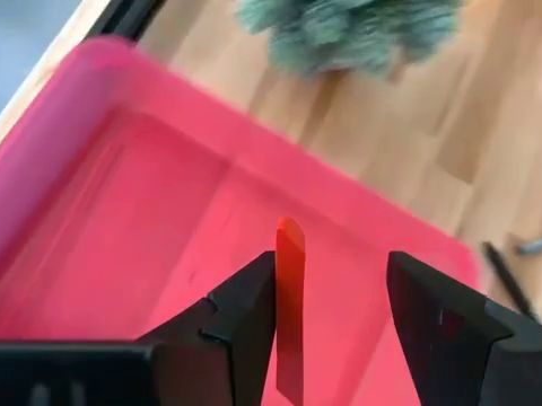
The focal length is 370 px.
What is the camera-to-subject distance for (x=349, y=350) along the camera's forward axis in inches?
10.04

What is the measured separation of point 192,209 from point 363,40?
5.90 inches

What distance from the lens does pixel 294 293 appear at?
0.097 metres

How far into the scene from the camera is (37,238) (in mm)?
237

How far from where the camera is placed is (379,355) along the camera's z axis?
257mm

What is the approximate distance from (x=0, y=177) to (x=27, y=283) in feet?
0.235

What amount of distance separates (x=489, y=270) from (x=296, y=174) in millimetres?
178

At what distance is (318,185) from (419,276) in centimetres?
15.8

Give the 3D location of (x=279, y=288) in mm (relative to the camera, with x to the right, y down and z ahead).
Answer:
(2, 23, 97)

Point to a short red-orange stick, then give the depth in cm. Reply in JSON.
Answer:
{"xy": [289, 296], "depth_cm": 9.7}

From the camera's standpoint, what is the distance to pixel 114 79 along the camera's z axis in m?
0.225

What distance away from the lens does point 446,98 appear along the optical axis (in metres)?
0.296

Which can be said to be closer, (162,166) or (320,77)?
(162,166)

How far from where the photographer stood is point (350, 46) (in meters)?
0.187

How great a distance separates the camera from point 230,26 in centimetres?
27.8

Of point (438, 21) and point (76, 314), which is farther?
point (76, 314)

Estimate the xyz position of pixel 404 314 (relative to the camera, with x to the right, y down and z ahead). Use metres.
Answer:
(0.034, 0.028, 0.089)

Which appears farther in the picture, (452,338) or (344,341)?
(344,341)
